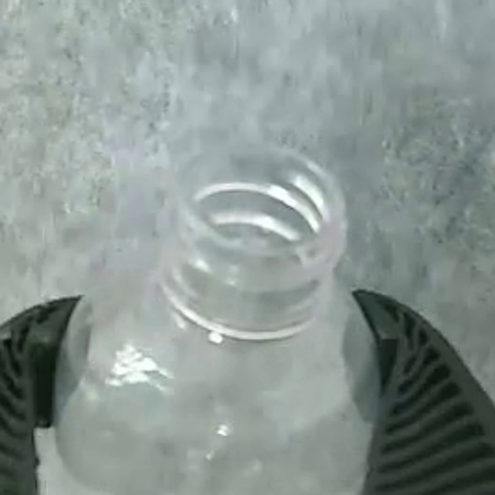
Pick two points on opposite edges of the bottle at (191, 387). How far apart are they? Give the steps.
Physical span ≈ 4.5 cm
Endpoints: (58, 387), (377, 387)
Apparent span = 377 − 58 = 319 px
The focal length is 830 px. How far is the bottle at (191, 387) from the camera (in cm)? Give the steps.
Depth = focal length × physical span / apparent span = 830 × 4.5 / 319 = 11.7 cm
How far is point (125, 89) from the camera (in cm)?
17.8
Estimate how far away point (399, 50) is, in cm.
17.9
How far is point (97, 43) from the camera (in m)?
0.179
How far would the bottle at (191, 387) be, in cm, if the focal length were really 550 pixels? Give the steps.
Depth = focal length × physical span / apparent span = 550 × 4.5 / 319 = 7.8 cm
